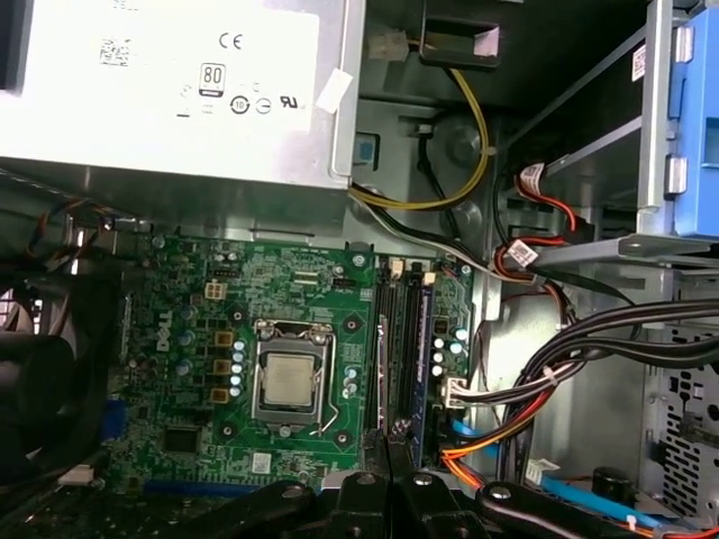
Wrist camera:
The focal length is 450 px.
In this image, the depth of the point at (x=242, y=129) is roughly 15.5 centimeters.
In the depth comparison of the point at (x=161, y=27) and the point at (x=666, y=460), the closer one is the point at (x=161, y=27).
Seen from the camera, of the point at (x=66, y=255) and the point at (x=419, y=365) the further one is the point at (x=419, y=365).
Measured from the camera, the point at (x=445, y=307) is 30.0 centimeters away.
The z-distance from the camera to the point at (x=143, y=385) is 28.7 centimeters.
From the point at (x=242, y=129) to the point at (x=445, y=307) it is 19.0 centimeters.
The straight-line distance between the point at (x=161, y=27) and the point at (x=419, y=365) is 21.9 centimeters.
